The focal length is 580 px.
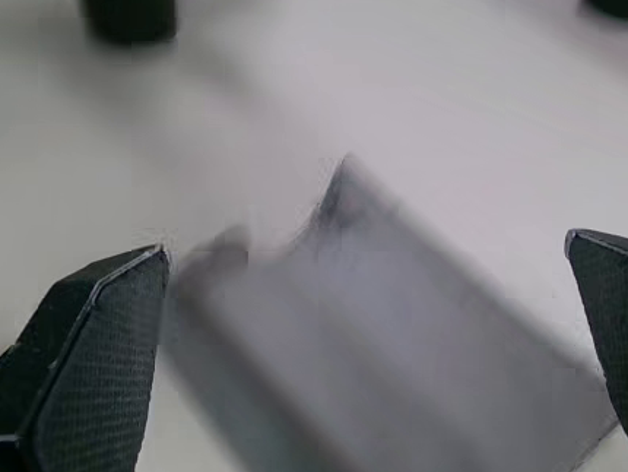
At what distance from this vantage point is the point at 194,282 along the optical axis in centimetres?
25.4

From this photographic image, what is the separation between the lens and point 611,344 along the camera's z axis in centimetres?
8.8

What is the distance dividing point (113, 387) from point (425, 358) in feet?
0.602

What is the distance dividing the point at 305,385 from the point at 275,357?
0.017 meters

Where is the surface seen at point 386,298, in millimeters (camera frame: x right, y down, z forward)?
(32, 28, 258)

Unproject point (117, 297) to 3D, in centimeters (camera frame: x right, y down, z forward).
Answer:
(-2.6, 0.8, 7.7)

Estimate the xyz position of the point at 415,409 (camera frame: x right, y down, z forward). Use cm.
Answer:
(3.9, 6.7, 22.3)

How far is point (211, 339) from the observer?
0.234 m

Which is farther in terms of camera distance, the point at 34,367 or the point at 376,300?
the point at 376,300

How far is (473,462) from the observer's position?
0.207 m

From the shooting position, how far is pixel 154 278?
0.092m

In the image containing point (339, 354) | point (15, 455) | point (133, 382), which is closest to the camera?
point (15, 455)

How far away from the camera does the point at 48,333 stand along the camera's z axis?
6.6 centimetres

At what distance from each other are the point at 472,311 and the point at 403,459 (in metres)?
0.078

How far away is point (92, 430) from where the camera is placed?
2.67 inches

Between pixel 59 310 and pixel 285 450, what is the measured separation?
0.499 feet

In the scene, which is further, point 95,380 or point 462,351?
point 462,351

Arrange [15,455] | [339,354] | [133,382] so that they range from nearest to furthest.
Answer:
1. [15,455]
2. [133,382]
3. [339,354]

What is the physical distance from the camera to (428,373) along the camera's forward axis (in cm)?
23.5

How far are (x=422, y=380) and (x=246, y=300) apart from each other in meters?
0.081

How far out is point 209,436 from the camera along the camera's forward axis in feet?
0.686

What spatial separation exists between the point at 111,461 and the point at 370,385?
166 millimetres

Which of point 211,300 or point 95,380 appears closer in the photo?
point 95,380
